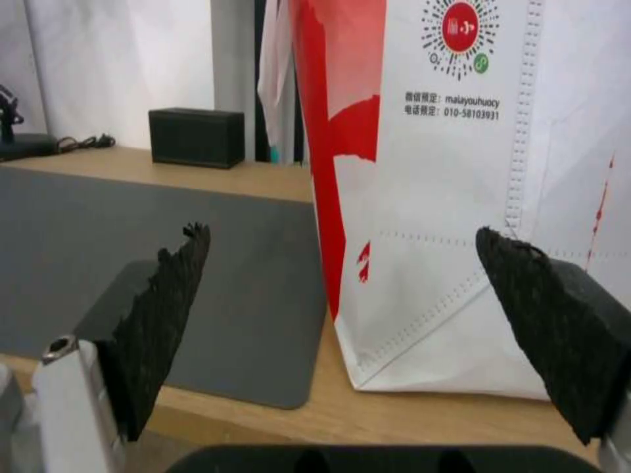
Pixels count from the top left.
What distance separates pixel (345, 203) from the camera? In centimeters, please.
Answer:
I'd say 23.3 centimeters.
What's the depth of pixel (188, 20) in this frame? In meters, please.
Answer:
About 0.828 meters from the camera.
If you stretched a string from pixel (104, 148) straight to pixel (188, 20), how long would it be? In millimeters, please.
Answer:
roughly 364 millimeters
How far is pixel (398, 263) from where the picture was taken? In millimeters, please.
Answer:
I'd say 222 millimeters.
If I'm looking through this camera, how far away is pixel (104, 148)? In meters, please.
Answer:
Somewhere near 0.902 meters.
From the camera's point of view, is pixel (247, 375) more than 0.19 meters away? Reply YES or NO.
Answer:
YES
